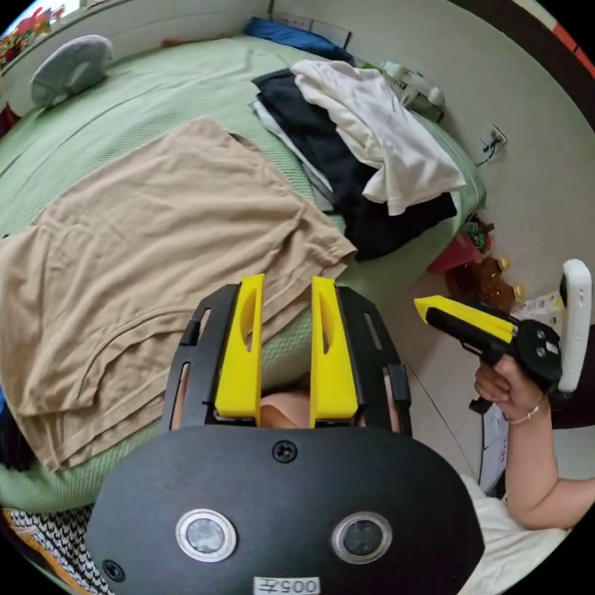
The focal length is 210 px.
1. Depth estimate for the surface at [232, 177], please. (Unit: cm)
26.7
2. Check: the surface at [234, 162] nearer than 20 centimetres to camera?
no
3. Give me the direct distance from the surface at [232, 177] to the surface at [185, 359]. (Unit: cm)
28.0
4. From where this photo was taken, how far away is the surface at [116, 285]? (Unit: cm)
19.4
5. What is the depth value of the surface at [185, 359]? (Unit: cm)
7.4
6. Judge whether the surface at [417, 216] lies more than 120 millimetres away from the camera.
yes
